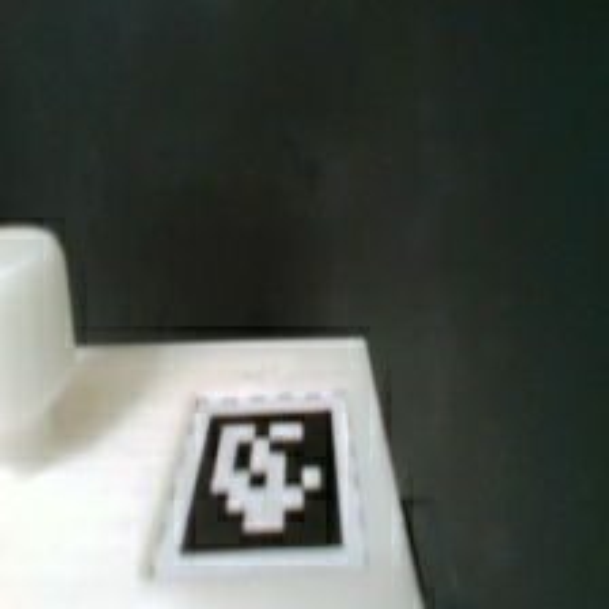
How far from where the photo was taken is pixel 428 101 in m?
0.13

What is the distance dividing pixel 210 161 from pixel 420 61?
6.4 centimetres

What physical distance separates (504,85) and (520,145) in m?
0.01

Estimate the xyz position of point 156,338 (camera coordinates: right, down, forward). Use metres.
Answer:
(-0.050, 0.007, 0.142)

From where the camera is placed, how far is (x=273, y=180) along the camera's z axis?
0.13m

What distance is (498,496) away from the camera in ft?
0.50

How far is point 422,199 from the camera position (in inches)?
5.20

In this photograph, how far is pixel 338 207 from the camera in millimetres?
133

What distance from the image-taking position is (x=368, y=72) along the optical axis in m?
0.12

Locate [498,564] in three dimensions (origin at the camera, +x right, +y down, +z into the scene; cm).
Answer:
(7.0, 5.5, 15.9)

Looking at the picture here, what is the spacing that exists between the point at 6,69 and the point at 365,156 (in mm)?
106

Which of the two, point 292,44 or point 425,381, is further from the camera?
point 425,381

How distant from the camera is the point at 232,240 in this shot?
135 millimetres

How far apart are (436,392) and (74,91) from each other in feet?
0.41

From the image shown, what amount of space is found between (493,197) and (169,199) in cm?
9.9

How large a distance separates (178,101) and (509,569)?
0.484 ft

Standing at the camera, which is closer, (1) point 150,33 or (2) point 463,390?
(1) point 150,33

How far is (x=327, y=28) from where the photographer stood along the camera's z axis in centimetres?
12.2

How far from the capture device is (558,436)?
0.487 ft

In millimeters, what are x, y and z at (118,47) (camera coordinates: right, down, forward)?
(-55, -41, 124)
